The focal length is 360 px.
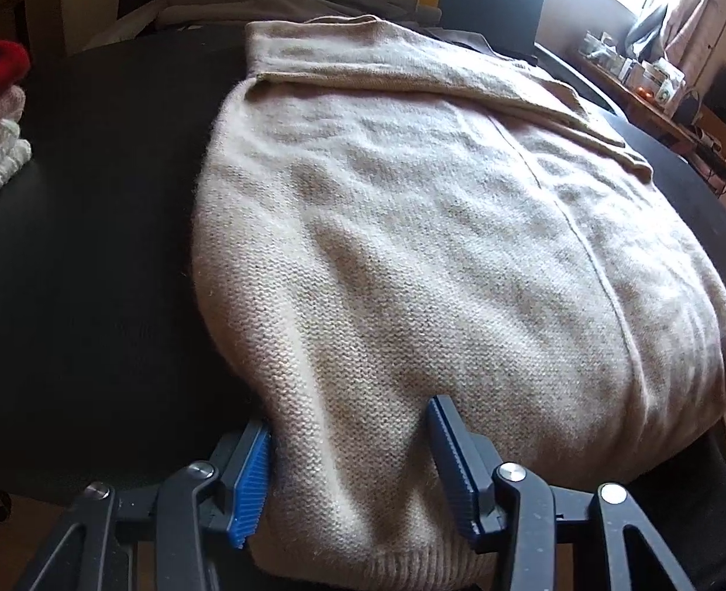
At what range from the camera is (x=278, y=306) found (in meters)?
0.13

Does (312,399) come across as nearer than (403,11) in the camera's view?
Yes

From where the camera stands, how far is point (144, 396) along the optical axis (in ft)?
0.38

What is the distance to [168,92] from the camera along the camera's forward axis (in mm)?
243

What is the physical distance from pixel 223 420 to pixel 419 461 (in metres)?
0.07

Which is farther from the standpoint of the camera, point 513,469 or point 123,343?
point 123,343

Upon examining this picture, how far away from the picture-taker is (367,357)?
0.13 m

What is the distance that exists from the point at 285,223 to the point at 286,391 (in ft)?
0.26

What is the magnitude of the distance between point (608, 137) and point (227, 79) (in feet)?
1.35

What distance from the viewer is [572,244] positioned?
189mm

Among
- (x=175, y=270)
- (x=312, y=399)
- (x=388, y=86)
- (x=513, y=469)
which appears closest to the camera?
(x=513, y=469)

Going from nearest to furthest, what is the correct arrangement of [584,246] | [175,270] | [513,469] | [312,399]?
[513,469] < [312,399] < [175,270] < [584,246]

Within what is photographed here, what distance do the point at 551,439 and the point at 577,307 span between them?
0.233 feet

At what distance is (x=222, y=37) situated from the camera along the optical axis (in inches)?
13.56

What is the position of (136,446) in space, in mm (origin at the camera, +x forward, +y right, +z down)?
(105, -84, 56)

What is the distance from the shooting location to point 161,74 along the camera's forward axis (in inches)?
10.45

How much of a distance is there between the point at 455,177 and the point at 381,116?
0.07 metres

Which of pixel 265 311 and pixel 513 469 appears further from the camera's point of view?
pixel 265 311

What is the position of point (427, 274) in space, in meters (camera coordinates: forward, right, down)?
(0.154, 0.028, -0.009)

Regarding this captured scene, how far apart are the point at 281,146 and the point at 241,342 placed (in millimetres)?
127

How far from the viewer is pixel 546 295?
0.16m

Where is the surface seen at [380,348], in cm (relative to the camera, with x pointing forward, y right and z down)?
(13.2, 0.7, 1.9)

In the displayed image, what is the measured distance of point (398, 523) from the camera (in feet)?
0.34
